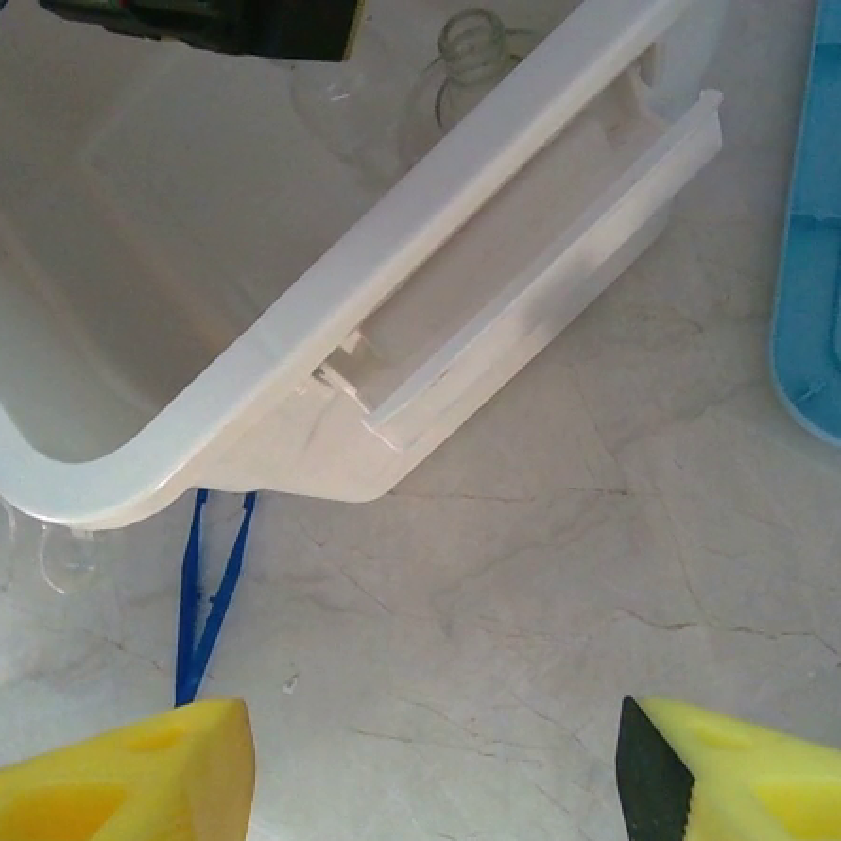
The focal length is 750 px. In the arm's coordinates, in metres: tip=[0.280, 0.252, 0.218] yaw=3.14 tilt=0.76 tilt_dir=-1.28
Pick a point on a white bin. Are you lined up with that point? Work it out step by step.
White bin: pixel (395, 284)
Spot straight below the gripper: (574, 681)
Error right in the picture ~ -0.017 m
Error up in the picture ~ 0.083 m
Picture right, in the arm's axes = (cos(yaw), sin(yaw)) = (cos(3.14), sin(3.14)) = (-1.000, 0.002)
Picture up, in the arm's axes = (-sin(yaw), cos(yaw)) = (-0.002, -1.000)
Move = error right * picture right + error up * picture up = -0.017 * (-1.000, 0.002) + 0.083 * (-0.002, -1.000) = (0.017, -0.083) m
New position = tip + move = (0.280, 0.252) + (0.017, -0.083) = (0.297, 0.169) m
Length of the move = sqrt(0.017**2 + (-0.083)**2) = 0.085 m
Lined up (within 0.02 m)? 0.085 >= 0.02, so no
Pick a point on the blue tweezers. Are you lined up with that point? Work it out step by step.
Blue tweezers: pixel (189, 615)
Spot straight below the gripper: (574, 681)
Error right in the picture ~ -0.167 m
Error up in the picture ~ 0.028 m
Picture right, in the arm's axes = (cos(yaw), sin(yaw)) = (cos(3.14), sin(3.14)) = (-1.000, 0.002)
Picture up, in the arm's axes = (-sin(yaw), cos(yaw)) = (-0.002, -1.000)
Move = error right * picture right + error up * picture up = -0.167 * (-1.000, 0.002) + 0.028 * (-0.002, -1.000) = (0.167, -0.028) m
New position = tip + move = (0.280, 0.252) + (0.167, -0.028) = (0.447, 0.224) m
Length of the move = sqrt(0.167**2 + (-0.028)**2) = 0.169 m
Lined up (within 0.02 m)? 0.169 >= 0.02, so no
